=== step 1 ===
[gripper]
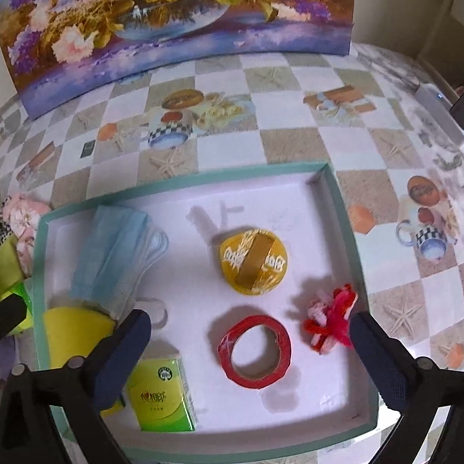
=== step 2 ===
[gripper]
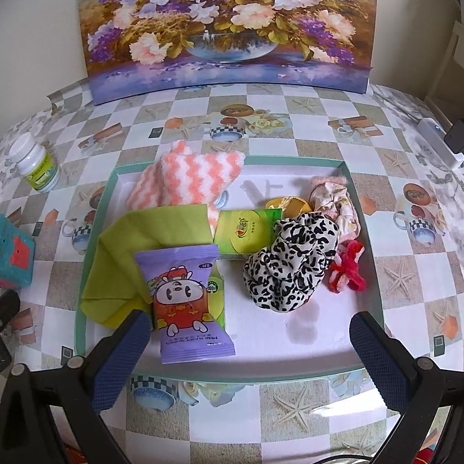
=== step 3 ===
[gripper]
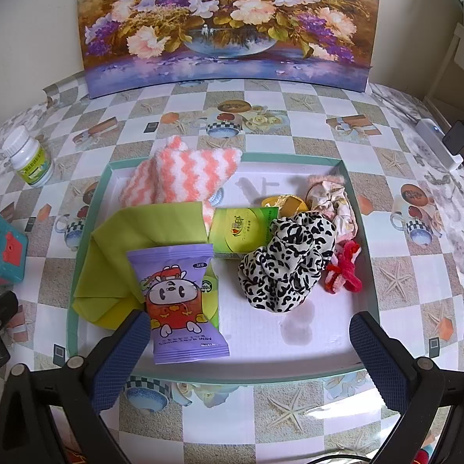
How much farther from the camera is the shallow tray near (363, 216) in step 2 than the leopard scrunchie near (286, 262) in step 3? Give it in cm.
5.9
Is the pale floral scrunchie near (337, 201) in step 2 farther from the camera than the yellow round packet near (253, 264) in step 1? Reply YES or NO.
YES
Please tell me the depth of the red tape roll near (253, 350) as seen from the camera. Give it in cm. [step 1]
17.3
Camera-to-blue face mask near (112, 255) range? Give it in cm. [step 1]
17.0
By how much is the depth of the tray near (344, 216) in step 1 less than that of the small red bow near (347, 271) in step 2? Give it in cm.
3.4
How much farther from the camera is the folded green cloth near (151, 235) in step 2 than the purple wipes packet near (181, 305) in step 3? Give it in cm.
3.7
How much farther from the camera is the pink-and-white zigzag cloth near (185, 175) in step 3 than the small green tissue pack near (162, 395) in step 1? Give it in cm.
3.9
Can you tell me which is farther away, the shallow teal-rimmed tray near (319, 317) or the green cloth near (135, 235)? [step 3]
shallow teal-rimmed tray
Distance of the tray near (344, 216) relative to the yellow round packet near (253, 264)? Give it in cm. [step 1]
8.1
